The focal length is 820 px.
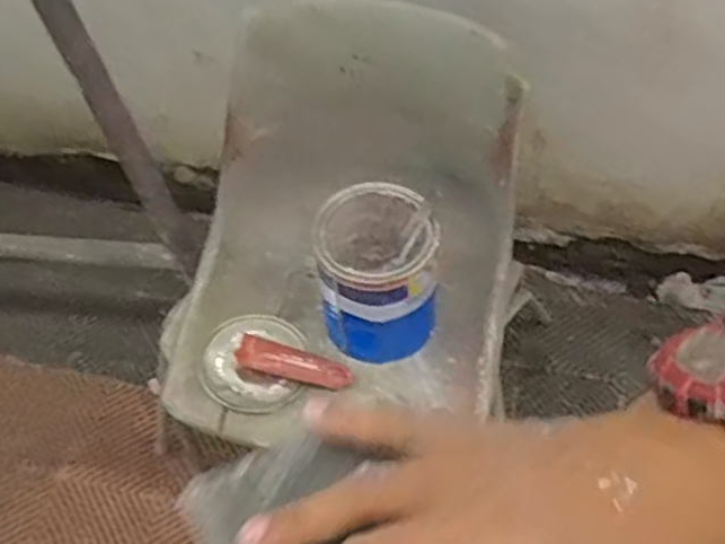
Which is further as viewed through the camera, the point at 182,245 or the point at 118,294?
the point at 118,294

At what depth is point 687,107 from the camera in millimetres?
1488

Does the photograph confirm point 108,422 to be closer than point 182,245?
No

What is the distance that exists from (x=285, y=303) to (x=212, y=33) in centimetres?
59.2

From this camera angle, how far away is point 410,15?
3.454 ft

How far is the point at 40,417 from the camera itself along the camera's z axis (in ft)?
5.213

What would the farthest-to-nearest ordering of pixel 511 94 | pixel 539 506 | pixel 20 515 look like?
pixel 20 515, pixel 511 94, pixel 539 506

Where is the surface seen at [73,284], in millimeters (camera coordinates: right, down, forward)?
(-619, 28, 1766)

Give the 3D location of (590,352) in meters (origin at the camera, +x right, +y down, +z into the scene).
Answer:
(0.458, 0.162, 1.635)

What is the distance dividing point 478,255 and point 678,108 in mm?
582

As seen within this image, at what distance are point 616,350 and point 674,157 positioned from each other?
39.8cm

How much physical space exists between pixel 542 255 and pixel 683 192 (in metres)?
0.374

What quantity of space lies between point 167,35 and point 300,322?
683 mm

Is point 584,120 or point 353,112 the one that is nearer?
point 353,112

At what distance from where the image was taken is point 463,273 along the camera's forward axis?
1200 millimetres

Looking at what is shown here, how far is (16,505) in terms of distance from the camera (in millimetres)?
1517

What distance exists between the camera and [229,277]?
124.3cm

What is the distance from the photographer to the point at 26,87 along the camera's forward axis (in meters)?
1.842

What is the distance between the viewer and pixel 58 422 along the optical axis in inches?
62.28

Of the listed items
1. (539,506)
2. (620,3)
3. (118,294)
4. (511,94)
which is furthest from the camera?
(118,294)

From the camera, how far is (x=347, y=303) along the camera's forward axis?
108.6 centimetres

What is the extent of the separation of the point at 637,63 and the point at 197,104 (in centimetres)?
87.8

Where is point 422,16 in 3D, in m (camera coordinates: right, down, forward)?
(0.077, -0.329, 1.054)
